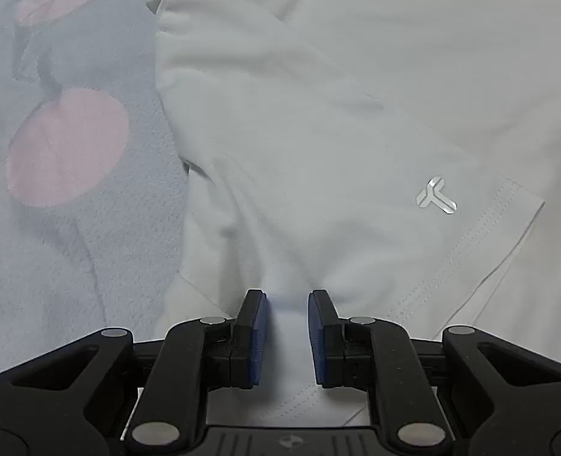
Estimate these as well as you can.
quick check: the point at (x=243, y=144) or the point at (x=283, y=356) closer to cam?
point at (x=283, y=356)
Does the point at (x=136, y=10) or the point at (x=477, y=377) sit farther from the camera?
point at (x=136, y=10)
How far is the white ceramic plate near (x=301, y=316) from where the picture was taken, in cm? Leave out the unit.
White ceramic plate not found
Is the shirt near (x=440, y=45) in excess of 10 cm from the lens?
Yes
